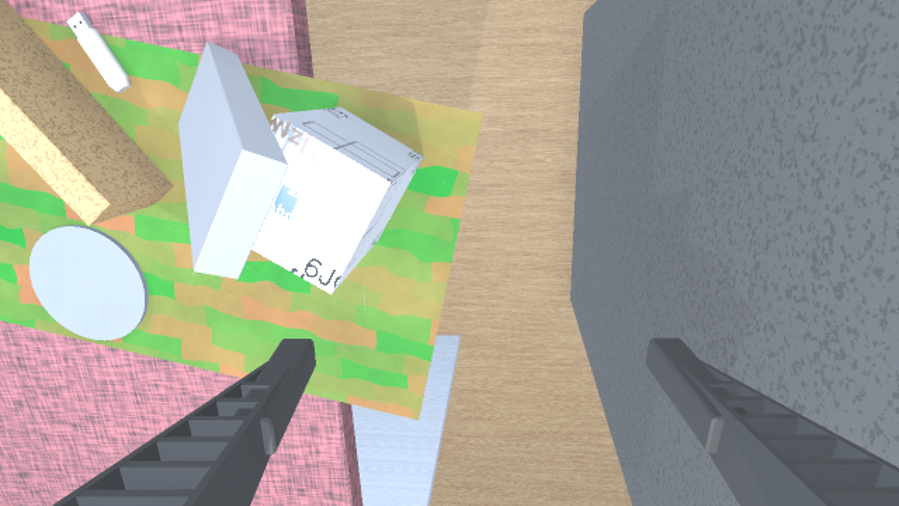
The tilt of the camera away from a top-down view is 20 degrees.
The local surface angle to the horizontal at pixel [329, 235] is 0 degrees.
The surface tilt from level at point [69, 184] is 0 degrees.
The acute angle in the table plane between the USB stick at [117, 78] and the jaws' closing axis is 61 degrees.
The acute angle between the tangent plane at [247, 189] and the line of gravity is 53 degrees.
